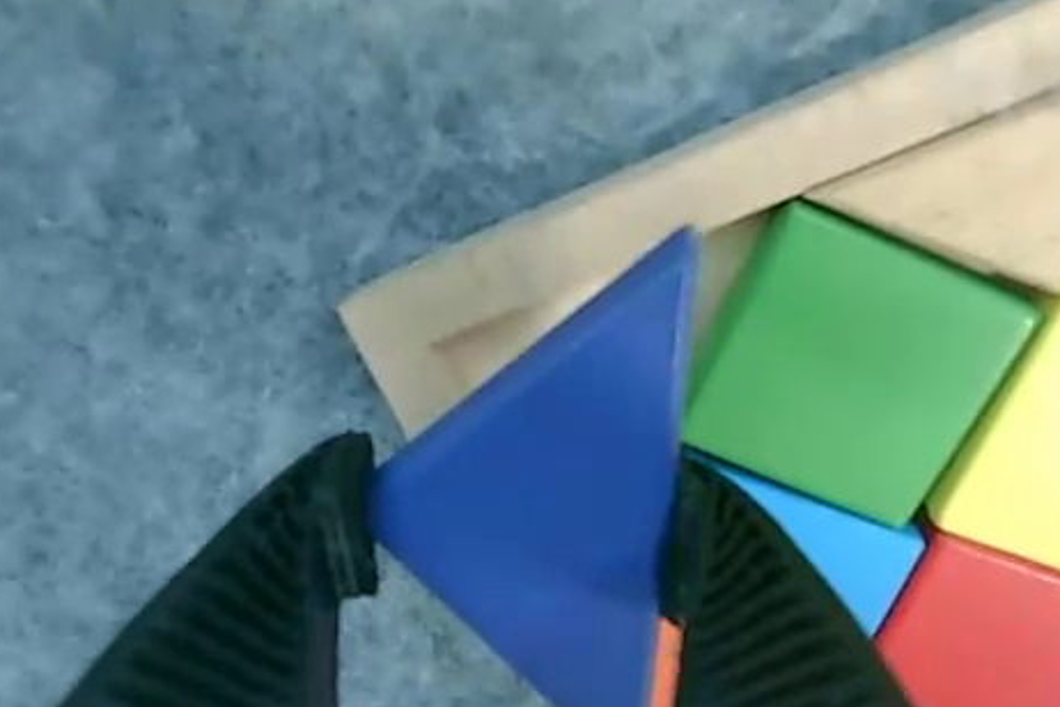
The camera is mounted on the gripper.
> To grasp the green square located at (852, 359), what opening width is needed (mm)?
I'd estimate 36 millimeters.
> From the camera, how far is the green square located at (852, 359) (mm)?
Around 133 millimeters.
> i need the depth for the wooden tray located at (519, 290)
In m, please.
0.136 meters from the camera.
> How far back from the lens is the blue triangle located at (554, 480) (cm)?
11.1 centimeters.
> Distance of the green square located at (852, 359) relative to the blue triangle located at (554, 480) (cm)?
I'd say 4.6 centimeters.
